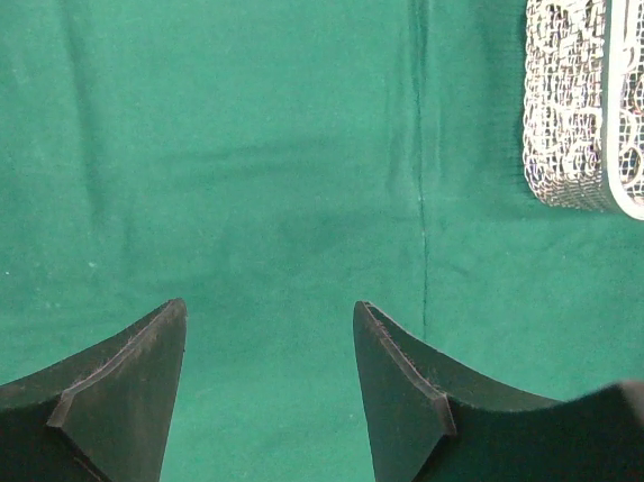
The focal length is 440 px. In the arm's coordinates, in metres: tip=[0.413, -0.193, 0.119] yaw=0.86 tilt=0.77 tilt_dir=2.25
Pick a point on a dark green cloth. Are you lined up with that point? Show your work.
Dark green cloth: at (277, 153)
Spot straight below the gripper: (246, 269)
Gap right in the picture ≈ 0.017 m
Gap up in the picture ≈ 0.063 m
Picture right, in the arm's axes = (cos(yaw), sin(yaw)) = (cos(0.86), sin(0.86)) = (0.652, 0.758)
Picture up, in the arm's axes = (-sin(yaw), cos(yaw)) = (-0.758, 0.652)
Move = gap right * picture right + gap up * picture up = 0.017 * (0.652, 0.758) + 0.063 * (-0.758, 0.652) = (-0.037, 0.054) m
Goal = tip + move = (0.413, -0.193) + (-0.037, 0.054) = (0.376, -0.139) m
Distance to move = sqrt((-0.037)^2 + 0.054^2) = 0.065 m
Lined up (within 0.02 m)? 0.065 >= 0.02, so no
